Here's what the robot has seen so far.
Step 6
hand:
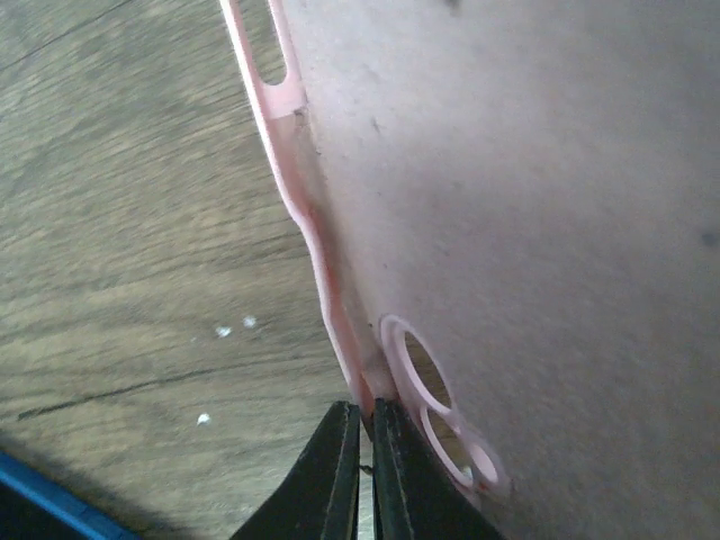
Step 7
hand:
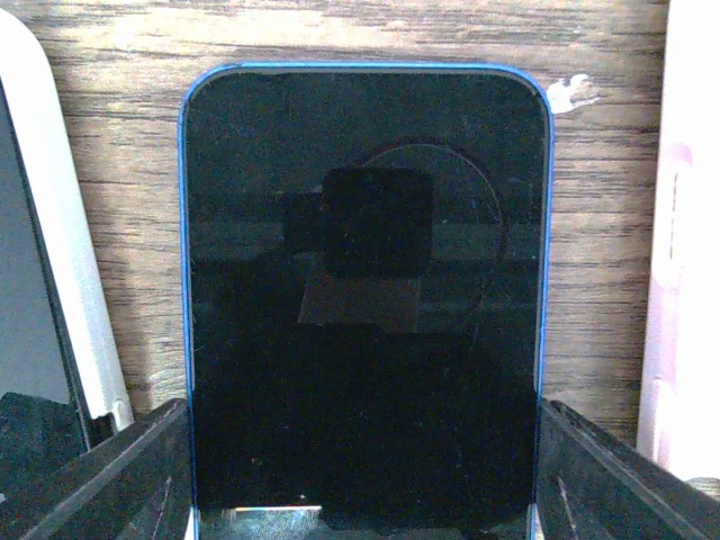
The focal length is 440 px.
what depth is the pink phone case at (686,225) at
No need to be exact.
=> 3 inches
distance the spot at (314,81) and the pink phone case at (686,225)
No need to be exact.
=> 3 inches
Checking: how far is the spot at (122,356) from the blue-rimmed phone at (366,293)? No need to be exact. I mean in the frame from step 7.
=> 2 inches
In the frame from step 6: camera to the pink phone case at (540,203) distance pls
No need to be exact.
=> 4 inches
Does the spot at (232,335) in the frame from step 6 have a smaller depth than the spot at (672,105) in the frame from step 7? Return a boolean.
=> false
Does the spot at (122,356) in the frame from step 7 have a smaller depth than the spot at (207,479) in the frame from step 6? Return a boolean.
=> true
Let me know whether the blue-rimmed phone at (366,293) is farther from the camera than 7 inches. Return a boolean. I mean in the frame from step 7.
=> false
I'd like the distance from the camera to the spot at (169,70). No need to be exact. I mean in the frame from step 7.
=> 3 inches
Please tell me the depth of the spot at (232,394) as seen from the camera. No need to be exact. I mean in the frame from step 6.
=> 5 inches
